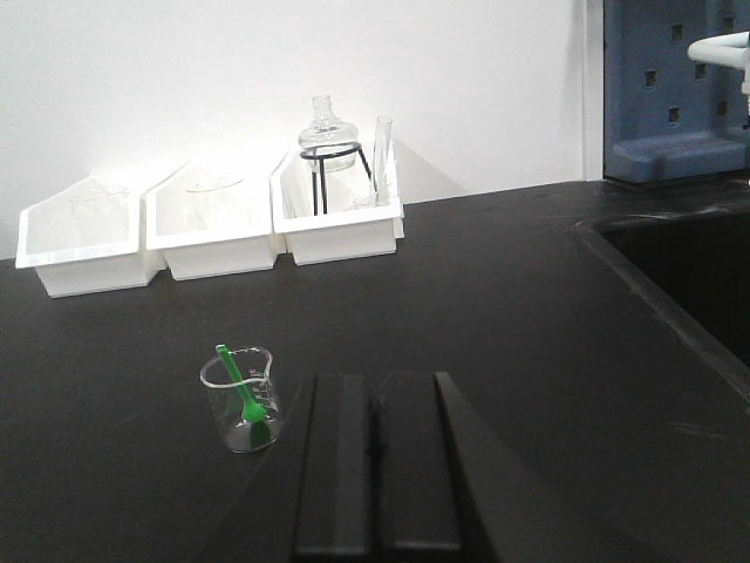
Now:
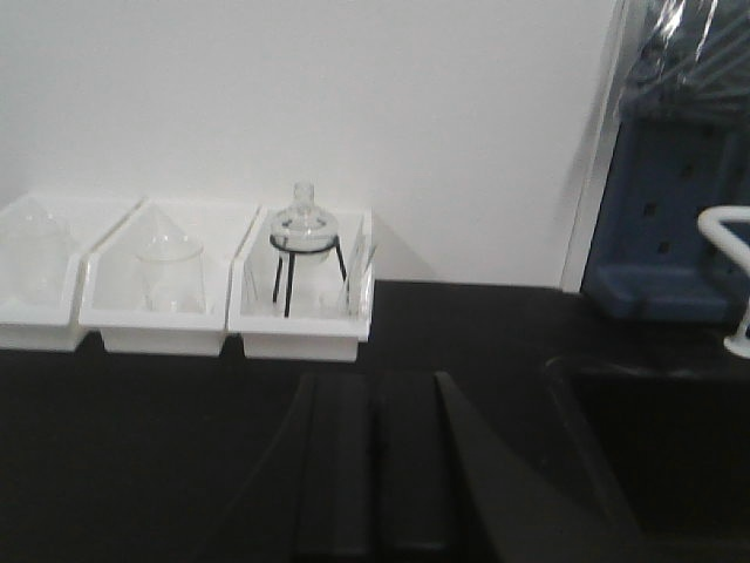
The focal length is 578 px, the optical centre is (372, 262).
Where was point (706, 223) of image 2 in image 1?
[696, 48]
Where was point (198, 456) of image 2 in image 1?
[265, 324]
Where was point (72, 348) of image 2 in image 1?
[145, 282]
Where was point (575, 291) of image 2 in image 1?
[599, 178]
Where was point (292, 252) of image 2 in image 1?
[320, 158]
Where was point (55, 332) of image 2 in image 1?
[128, 264]
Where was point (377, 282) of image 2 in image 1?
[408, 203]
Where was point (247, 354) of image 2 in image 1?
[297, 262]
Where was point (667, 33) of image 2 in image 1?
out of view
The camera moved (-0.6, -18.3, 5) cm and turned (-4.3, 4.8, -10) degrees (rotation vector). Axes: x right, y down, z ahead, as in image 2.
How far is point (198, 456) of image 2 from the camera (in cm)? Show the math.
In image 1: (265, 324)
Lens distortion: small
With the camera's turn undone = (265, 324) rotated by (4.3, -4.8, 10) degrees = (209, 257)
Parallax in y = 257 - 456 = -199 px
Pixels from centre = 257 - 262 = -5 px
Depth = (focal length × move down - pixels from centre × move ahead) / parallax = (578 × (-18.3) - (-5) × 5) / (-199) = (-10577.4 - (-25)) / (-199) = -10552.4 / (-199) = 53.0 cm
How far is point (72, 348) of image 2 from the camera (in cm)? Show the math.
In image 1: (145, 282)
Lens distortion: small
With the camera's turn undone = (145, 282) rotated by (4.3, -4.8, 10) degrees = (90, 193)
Parallax in y = 193 - 348 = -155 px
Pixels from centre = 193 - 262 = -69 px
Depth = (focal length × move down - pixels from centre × move ahead) / parallax = (578 × (-18.3) - (-69) × 5) / (-155) = (-10577.4 - (-345)) / (-155) = -10232.4 / (-155) = 66.0 cm
